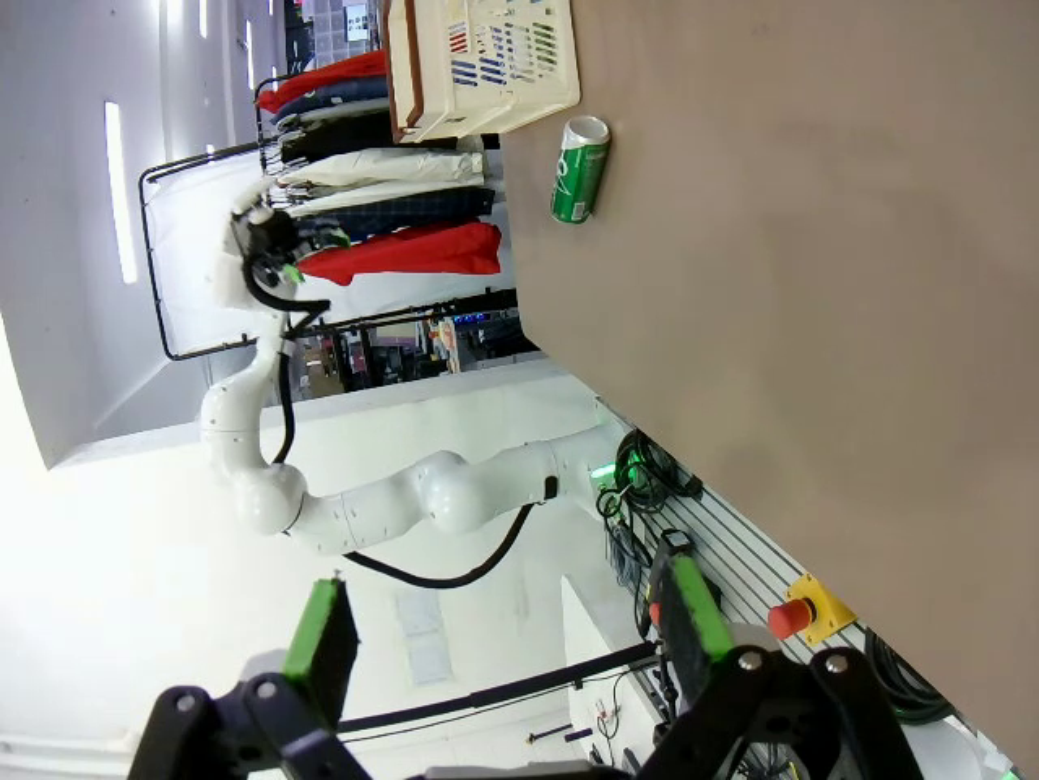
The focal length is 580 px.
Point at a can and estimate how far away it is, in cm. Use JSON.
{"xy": [577, 166], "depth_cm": 62.8}
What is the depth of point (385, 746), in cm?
237.1
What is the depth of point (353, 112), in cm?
179.4
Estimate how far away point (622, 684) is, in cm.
107.2
